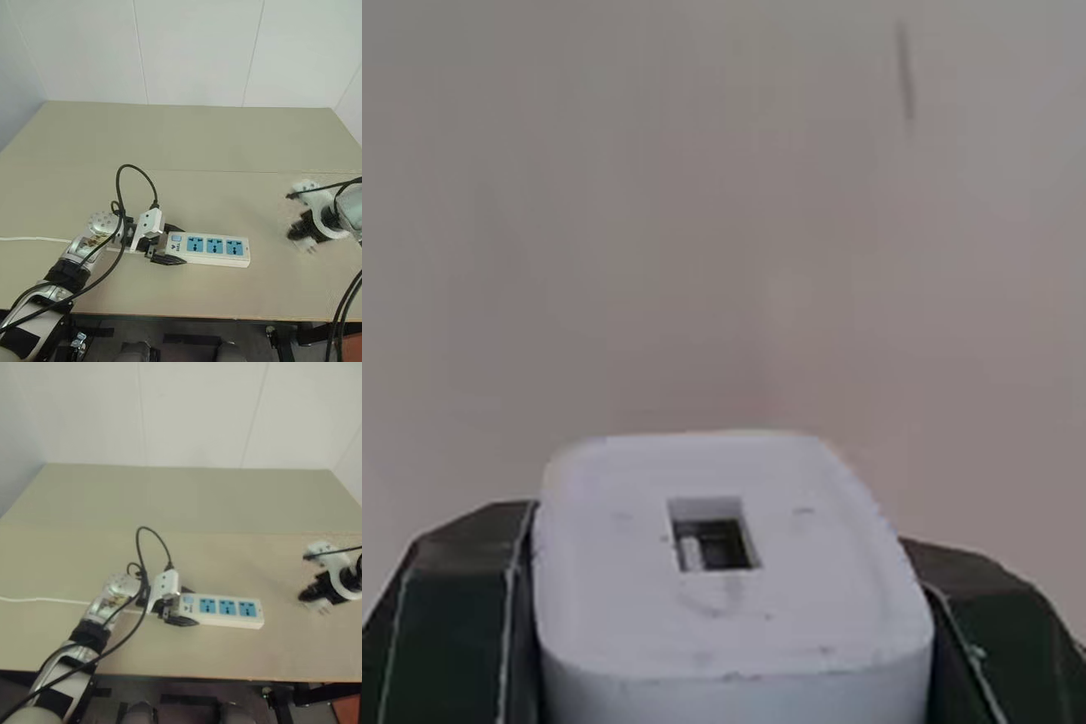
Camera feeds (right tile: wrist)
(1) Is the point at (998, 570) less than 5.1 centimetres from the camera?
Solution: no
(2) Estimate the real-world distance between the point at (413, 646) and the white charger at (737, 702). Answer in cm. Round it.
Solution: It's about 2 centimetres.
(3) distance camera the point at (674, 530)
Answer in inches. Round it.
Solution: It's roughly 3 inches from the lens.
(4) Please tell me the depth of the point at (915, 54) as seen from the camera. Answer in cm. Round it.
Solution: Approximately 13 centimetres.
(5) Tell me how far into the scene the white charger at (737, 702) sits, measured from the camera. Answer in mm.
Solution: About 71 millimetres.
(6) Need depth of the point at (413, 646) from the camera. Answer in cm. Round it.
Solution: Somewhere near 7 centimetres.
